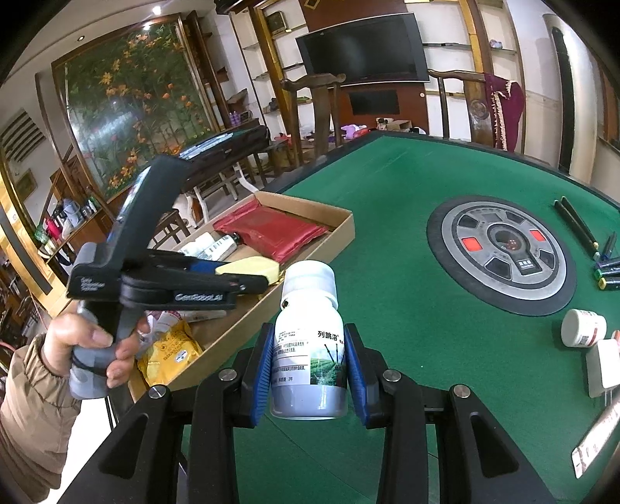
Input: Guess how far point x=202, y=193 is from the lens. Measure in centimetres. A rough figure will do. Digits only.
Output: 196
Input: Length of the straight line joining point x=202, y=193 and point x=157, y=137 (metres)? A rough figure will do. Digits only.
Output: 1.30
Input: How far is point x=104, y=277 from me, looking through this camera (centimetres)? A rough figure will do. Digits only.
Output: 10
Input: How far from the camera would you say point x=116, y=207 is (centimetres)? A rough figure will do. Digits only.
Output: 205
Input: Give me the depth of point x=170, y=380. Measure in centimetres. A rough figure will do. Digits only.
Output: 15
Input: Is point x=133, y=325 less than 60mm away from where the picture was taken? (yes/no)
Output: no
